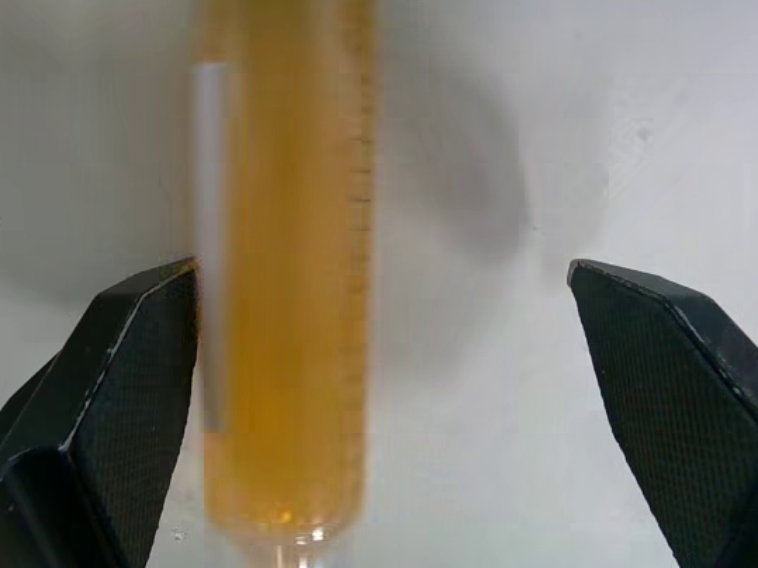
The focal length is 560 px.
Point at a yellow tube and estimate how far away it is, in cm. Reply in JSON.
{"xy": [287, 86], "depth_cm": 8.0}
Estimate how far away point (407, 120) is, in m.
0.109
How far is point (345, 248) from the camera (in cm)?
9.1
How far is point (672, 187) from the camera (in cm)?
12.2
